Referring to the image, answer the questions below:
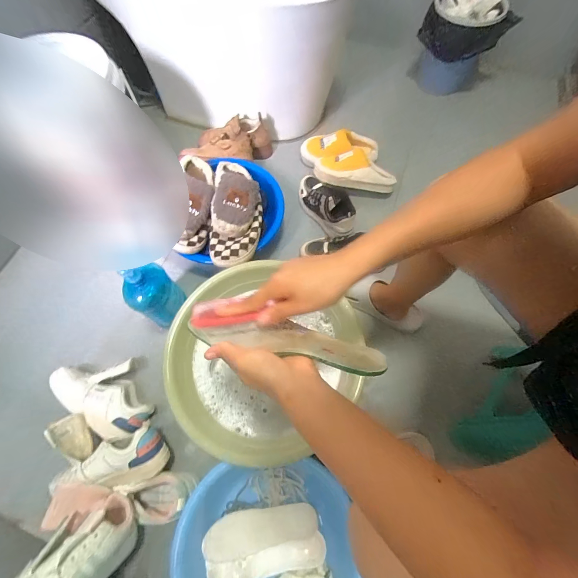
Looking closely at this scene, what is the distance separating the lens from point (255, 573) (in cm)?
55.2

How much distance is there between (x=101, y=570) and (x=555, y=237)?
0.86m

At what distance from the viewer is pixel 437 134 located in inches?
46.15

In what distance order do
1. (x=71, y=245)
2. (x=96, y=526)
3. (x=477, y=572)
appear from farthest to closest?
(x=71, y=245), (x=96, y=526), (x=477, y=572)

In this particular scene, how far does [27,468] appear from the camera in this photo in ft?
2.09

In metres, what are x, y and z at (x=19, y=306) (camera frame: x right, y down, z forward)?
(-0.697, 0.045, 0.749)

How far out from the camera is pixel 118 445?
591 mm

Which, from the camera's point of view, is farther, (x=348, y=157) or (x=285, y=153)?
(x=285, y=153)

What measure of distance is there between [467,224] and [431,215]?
39 mm

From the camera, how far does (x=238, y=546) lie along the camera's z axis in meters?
0.56

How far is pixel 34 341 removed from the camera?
737 millimetres

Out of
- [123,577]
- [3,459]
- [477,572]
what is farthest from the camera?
[3,459]

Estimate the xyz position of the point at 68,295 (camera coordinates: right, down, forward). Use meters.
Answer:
(-0.601, 0.018, 0.791)

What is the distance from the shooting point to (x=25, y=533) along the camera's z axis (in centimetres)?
59.2

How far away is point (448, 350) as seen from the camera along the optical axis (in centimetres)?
75.2

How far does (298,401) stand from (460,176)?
289 mm

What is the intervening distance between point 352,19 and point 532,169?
106.3 centimetres

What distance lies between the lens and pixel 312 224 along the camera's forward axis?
34.85 inches

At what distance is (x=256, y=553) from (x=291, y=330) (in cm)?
50.2

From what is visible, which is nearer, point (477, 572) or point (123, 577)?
point (477, 572)

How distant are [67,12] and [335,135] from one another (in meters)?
0.86

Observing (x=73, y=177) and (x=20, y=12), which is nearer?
(x=73, y=177)

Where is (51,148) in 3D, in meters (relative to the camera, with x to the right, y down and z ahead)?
(-0.529, -0.314, 0.648)
